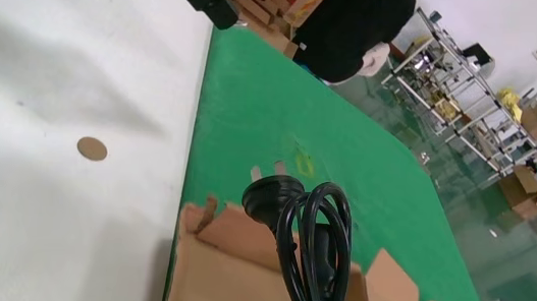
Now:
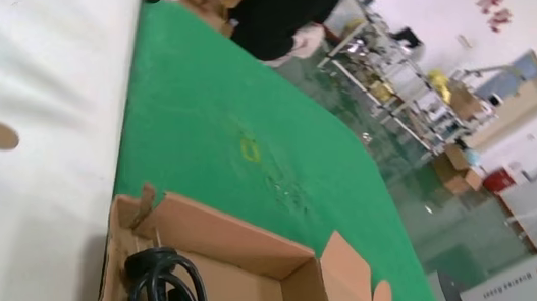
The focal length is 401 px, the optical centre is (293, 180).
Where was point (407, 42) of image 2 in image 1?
[475, 58]
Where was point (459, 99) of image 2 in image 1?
[532, 118]
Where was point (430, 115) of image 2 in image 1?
[499, 134]
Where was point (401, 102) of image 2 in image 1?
[468, 120]
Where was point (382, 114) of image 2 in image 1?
[447, 132]
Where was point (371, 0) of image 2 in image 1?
[438, 16]
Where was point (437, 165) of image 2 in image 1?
[505, 187]
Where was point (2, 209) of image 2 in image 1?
[92, 211]
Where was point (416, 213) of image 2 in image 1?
[479, 236]
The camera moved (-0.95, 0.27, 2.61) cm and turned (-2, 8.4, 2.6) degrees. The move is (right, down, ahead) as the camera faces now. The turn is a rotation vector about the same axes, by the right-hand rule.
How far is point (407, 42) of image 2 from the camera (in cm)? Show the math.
Same point in image 1: (475, 58)
Lens distortion: small
Corrected for the turn = (475, 58) rotated by (2, -8.4, -2.6) degrees = (404, 43)
Parallax in x = 404 - 407 = -3 px, too small to triangulate
Estimated depth ≈ 451.5 cm
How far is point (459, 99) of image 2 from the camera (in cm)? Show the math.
Same point in image 1: (532, 118)
Lens distortion: small
Corrected for the turn = (532, 118) rotated by (2, -8.4, -2.6) degrees = (456, 100)
Parallax in x = 456 - 459 = -3 px, too small to triangulate
Estimated depth ≈ 490.3 cm
